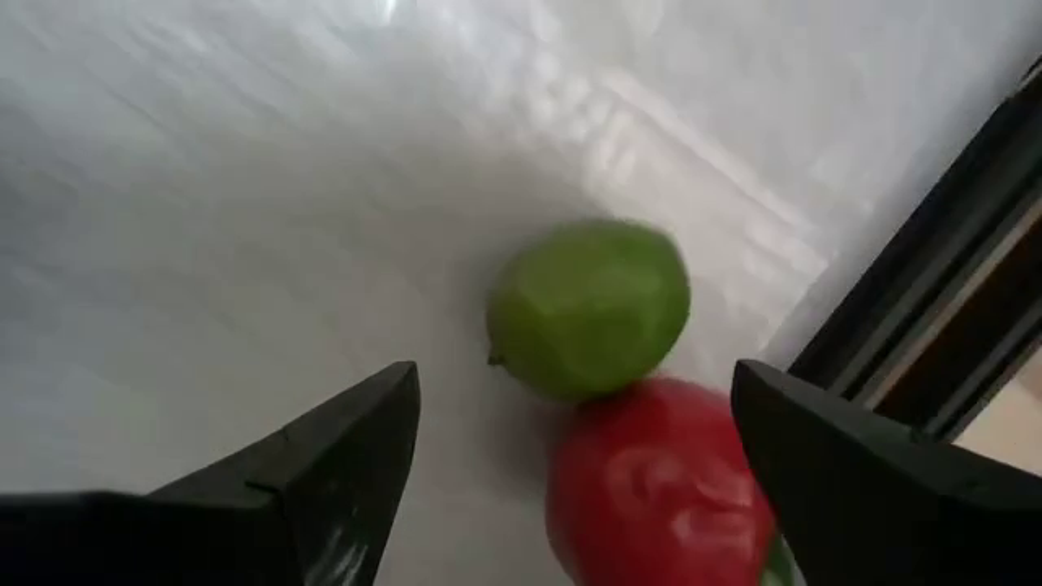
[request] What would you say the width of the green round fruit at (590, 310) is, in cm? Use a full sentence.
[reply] The real width of the green round fruit at (590, 310) is roughly 5.4 cm.
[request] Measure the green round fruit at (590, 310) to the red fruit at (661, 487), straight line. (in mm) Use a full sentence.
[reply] A string stretched from the green round fruit at (590, 310) to the red fruit at (661, 487) would measure 46 mm.
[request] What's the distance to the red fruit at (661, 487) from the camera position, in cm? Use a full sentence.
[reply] In camera coordinates, the red fruit at (661, 487) has a depth of 12.6 cm.
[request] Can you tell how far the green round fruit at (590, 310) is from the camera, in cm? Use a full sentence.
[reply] From the viewpoint of this photo, the green round fruit at (590, 310) is 13.0 cm away.
